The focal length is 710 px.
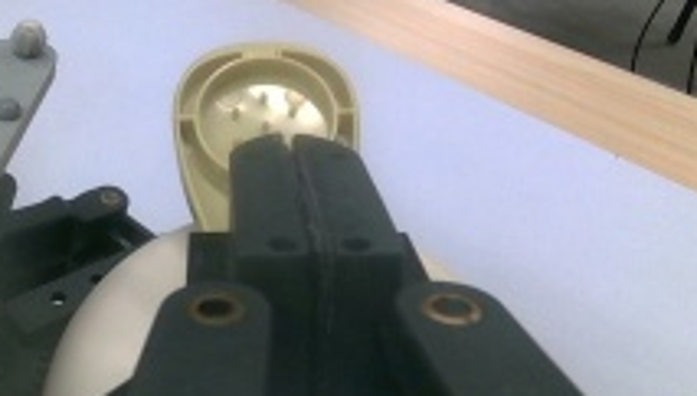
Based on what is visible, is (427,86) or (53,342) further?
(427,86)

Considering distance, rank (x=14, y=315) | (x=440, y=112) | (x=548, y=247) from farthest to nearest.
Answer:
(x=440, y=112) > (x=548, y=247) > (x=14, y=315)

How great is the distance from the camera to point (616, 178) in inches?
12.85

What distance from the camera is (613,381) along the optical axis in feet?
0.834

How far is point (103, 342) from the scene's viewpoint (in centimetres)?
9.4

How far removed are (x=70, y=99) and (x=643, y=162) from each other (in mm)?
282

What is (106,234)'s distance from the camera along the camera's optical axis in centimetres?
17.0

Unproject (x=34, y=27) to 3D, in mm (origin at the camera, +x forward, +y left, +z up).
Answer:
(105, 50, 27)

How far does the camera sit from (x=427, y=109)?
35.0cm

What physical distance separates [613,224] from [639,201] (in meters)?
0.020

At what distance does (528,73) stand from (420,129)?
110 millimetres

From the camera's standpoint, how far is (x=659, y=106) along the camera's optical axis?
40.5 centimetres

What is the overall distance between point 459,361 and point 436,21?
0.405 meters

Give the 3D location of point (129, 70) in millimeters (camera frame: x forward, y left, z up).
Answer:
(353, 114, 66)

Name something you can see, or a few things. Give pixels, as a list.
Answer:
- yellowish flip lid [263,106]

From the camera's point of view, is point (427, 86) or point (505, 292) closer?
point (505, 292)

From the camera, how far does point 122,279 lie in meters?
0.105

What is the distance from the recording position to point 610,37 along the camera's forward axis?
5.327 feet
